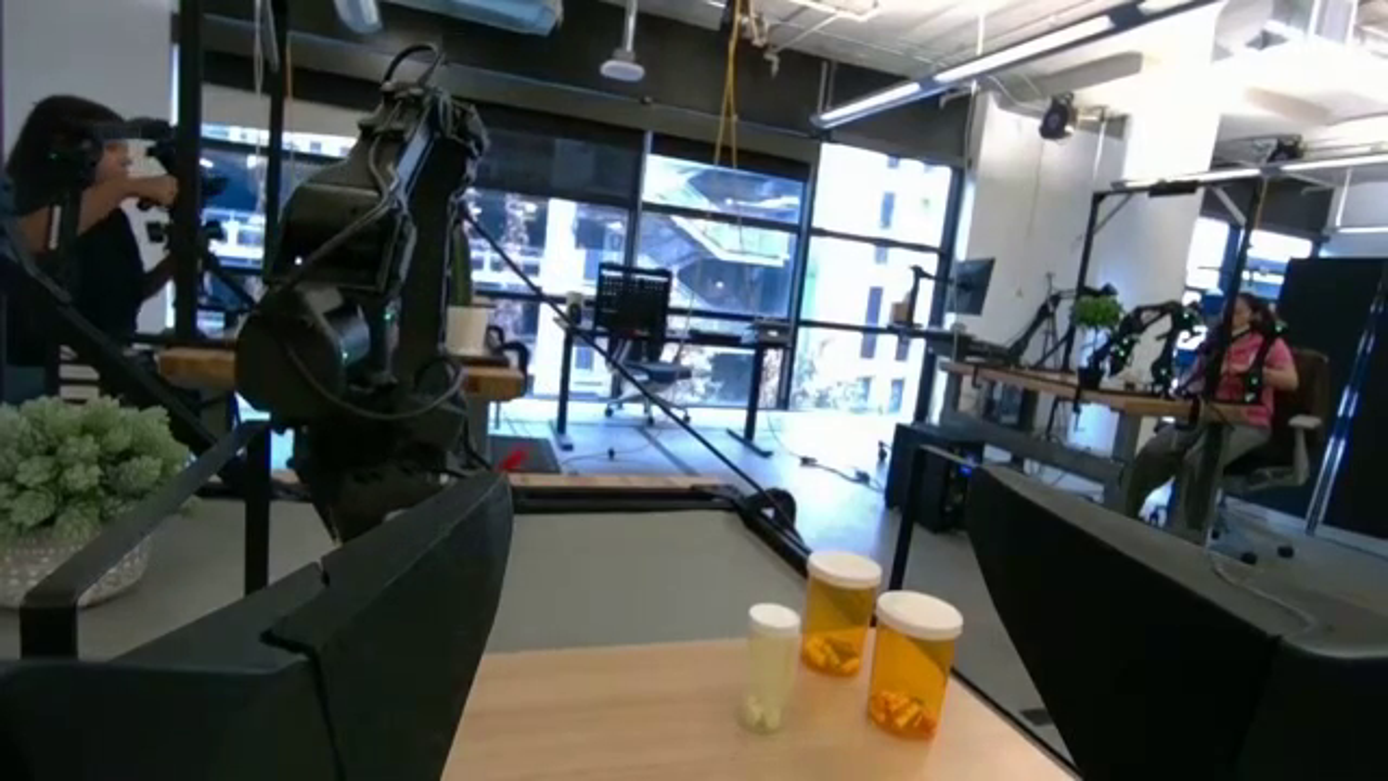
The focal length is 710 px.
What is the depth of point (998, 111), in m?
4.286
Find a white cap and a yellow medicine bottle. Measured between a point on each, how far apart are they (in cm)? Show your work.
White cap: at (922, 617), depth ~ 38.7 cm
Yellow medicine bottle: at (846, 573), depth ~ 42.8 cm
Gap across the image ~ 3.6 cm
Depth gap = 42.8 - 38.7 = 4.1 cm
Total distance = sqrt(gap across the image**2 + depth gap**2) = sqrt(3.6**2 + 4.1**2) = 5.5 cm
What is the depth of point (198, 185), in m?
1.476
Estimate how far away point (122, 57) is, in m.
2.872
